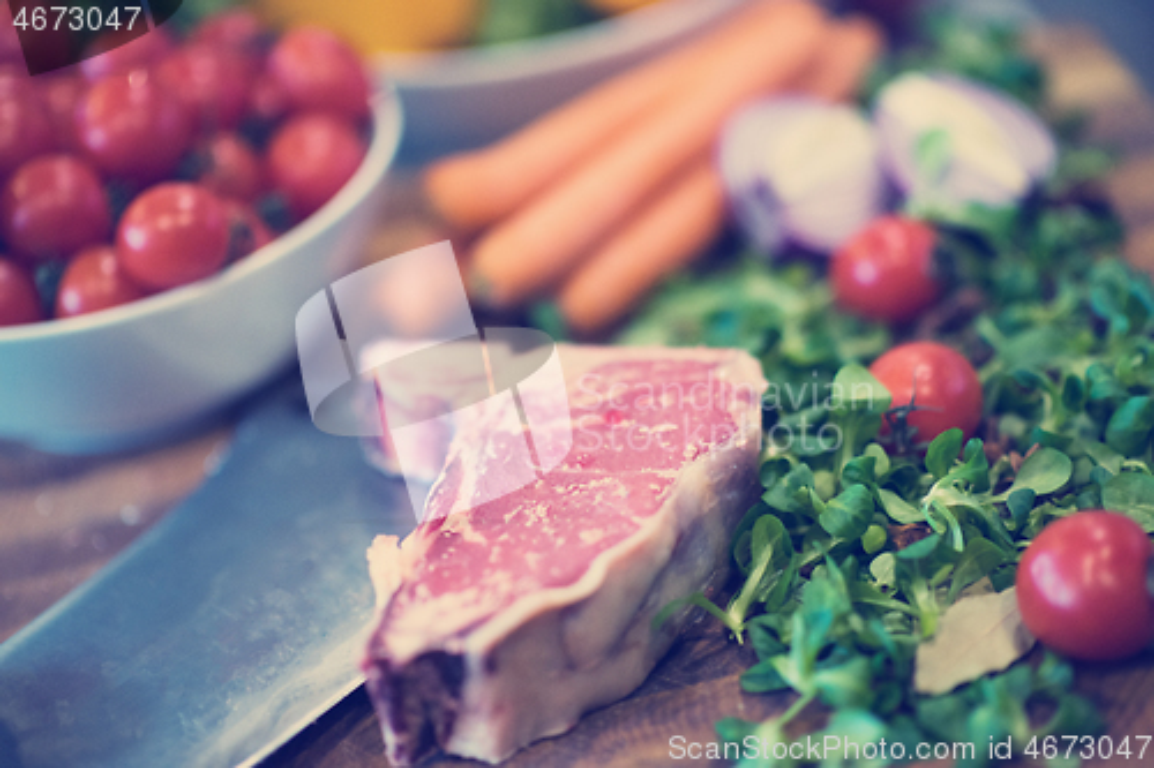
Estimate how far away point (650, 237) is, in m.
0.608
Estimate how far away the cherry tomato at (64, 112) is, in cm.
53.4
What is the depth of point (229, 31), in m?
0.588
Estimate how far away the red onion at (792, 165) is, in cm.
58.9
